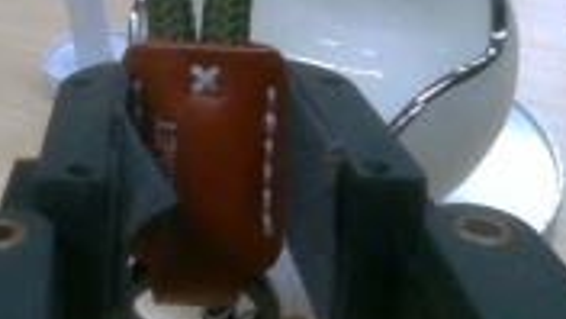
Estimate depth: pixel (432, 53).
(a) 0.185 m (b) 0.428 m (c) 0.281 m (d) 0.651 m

c

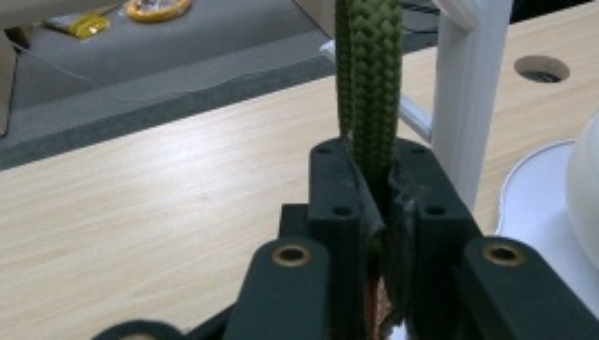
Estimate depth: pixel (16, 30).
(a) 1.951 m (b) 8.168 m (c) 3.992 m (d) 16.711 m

a

